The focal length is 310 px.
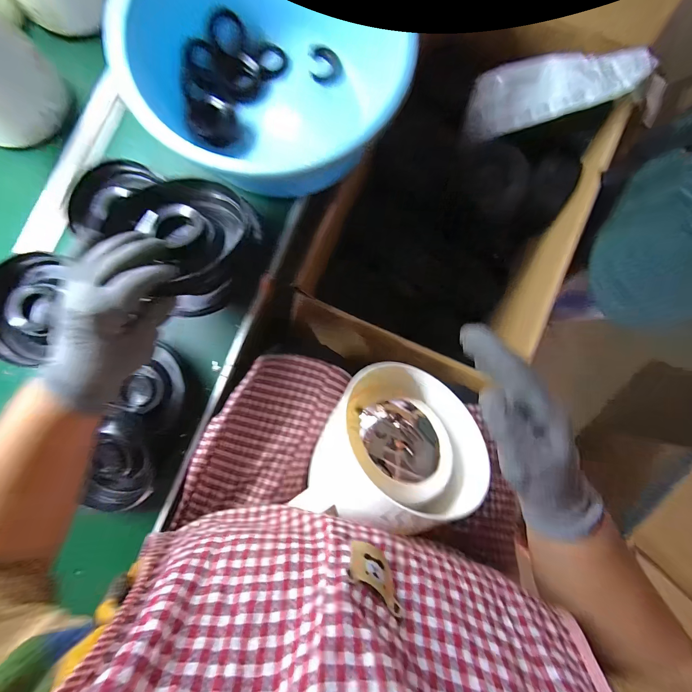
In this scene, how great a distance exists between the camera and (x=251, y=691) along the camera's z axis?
0.150m

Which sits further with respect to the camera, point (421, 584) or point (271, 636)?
point (421, 584)

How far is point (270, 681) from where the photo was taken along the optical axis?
6.06 inches

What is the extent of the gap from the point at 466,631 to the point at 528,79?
2.746 ft

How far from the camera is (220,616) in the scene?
17.8 centimetres

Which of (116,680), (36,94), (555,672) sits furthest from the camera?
(36,94)

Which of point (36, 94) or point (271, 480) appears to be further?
point (36, 94)

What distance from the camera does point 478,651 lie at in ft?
0.615

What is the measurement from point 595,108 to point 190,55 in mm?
708

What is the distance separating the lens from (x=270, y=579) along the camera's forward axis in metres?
0.200

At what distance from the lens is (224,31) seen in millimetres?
477

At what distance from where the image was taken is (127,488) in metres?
0.432

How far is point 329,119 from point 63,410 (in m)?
0.535

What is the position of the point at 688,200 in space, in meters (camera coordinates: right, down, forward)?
(0.476, -0.202, 0.426)

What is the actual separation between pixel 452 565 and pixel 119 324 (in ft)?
1.104

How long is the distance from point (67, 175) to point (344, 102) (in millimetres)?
462

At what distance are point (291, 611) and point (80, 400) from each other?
0.235 metres

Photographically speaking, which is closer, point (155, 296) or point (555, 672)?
point (555, 672)

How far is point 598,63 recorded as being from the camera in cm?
57.7

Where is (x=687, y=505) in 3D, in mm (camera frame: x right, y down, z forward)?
(1096, 511, 985)

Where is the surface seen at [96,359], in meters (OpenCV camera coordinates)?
(-0.210, 0.011, 0.258)

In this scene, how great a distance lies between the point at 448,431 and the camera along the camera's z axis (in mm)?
361

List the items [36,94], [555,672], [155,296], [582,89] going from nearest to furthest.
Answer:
1. [555,672]
2. [155,296]
3. [36,94]
4. [582,89]
